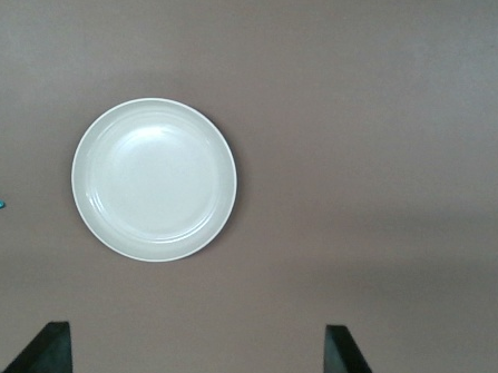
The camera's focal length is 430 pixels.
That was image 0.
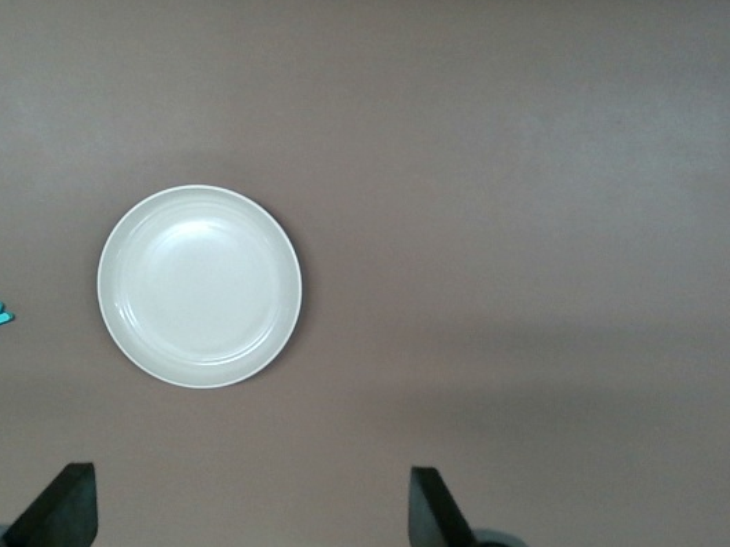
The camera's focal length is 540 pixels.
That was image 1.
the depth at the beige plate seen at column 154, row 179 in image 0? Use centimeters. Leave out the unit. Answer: 53.3
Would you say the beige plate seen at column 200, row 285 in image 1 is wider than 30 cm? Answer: no
